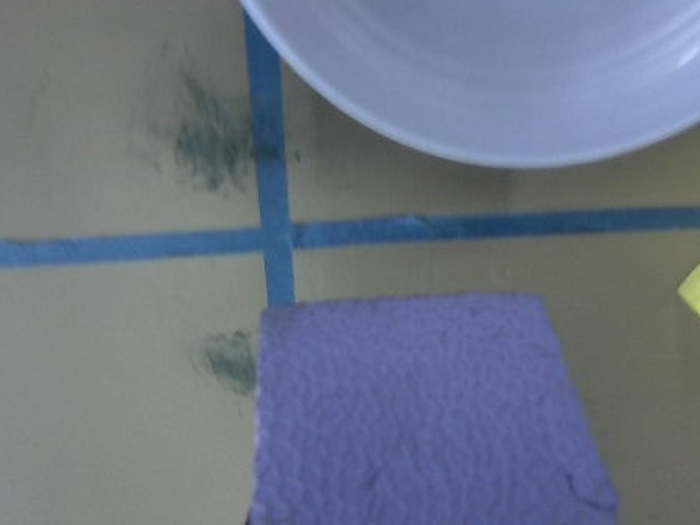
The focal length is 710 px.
Estimate, in the real 3D scene, the distance from pixel [125, 419] to the lavender plate @ [517, 11]. [centimeters] Answer in a sentence.

It's about 20.9 centimeters.

Estimate, in the real 3D scene, the distance from pixel [617, 177] to the purple block @ [422, 428]. [centimeters] Answer in a sentence.

It's about 16.3 centimeters.

Estimate, in the real 3D scene, the distance from pixel [286, 479] to pixel [608, 356]. [centimeters] Answer in a sentence.

It's about 21.1 centimeters.

Estimate, in the real 3D scene, the distance from pixel [630, 51] to pixel [457, 76]. [centimeters] Answer in a sentence.

It's about 5.5 centimeters.

Depth comparison between pixel [465, 519] and the lavender plate @ [517, 11]: which is farther? Answer in a sentence.

The farther one is the lavender plate @ [517, 11].

What's the depth to the purple block @ [422, 428] in centimeters? Tell me briefly.

Maybe 12.2 centimeters.

